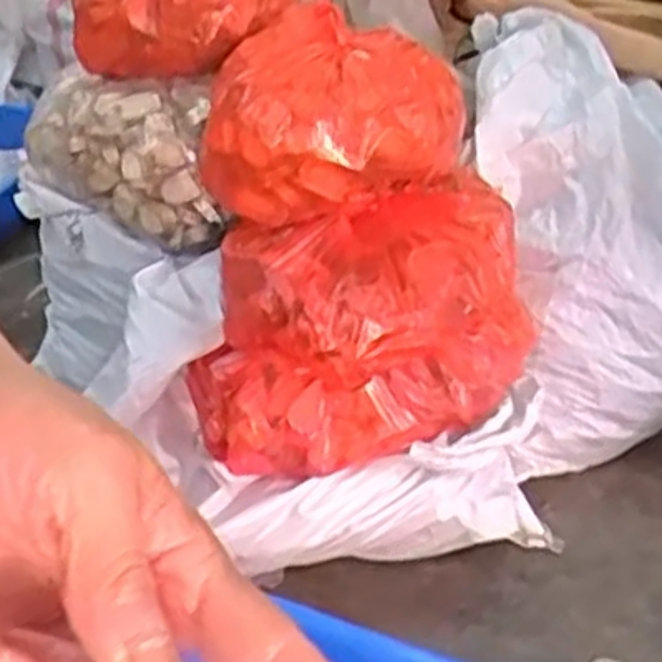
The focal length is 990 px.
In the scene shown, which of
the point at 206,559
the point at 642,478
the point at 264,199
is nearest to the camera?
the point at 206,559

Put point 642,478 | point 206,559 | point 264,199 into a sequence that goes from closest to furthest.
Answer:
point 206,559, point 264,199, point 642,478

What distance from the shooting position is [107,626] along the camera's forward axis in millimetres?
202

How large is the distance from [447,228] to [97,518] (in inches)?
40.34

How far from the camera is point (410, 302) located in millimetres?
1114

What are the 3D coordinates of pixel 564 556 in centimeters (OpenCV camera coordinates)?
(29.7, 28.6, 125.6)

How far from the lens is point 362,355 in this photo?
1.11 m

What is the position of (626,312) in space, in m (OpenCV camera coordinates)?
(0.387, -0.024, 1.292)

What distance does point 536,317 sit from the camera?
131.8 centimetres

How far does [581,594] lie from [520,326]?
1.115 feet

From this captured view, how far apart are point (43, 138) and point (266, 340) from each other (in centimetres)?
47.9

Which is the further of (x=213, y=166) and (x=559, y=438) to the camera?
(x=559, y=438)

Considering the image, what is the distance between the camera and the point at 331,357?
1094 millimetres

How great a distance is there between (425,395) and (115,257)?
495 millimetres

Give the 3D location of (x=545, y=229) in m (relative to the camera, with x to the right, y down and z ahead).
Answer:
(0.286, -0.135, 1.320)

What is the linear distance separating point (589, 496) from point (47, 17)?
1570 mm

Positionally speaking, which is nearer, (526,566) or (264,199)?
(264,199)

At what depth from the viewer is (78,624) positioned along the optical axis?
0.20 meters

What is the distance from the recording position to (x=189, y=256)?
51.56 inches

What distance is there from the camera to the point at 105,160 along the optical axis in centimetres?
129.9

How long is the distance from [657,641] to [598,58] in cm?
82.0

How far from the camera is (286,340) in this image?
1156 mm

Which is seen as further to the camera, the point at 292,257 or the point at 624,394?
the point at 624,394
